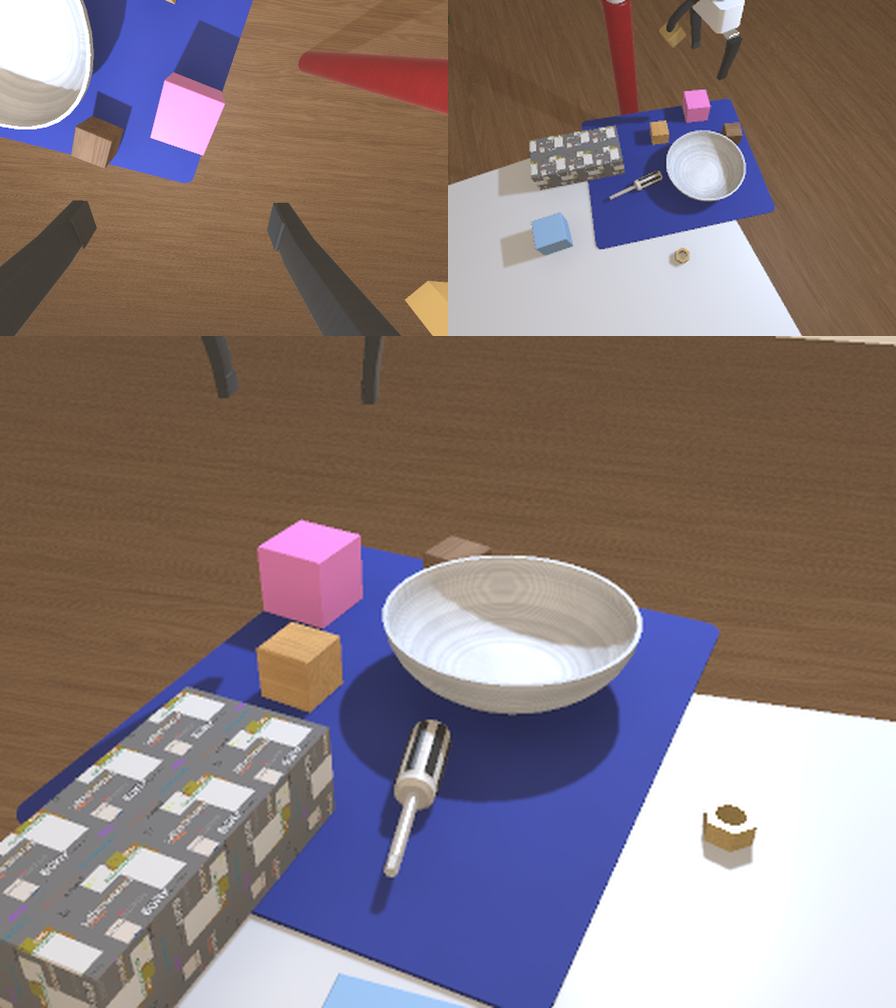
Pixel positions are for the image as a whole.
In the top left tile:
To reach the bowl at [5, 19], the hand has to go left.
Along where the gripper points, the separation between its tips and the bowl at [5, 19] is 148 millimeters.
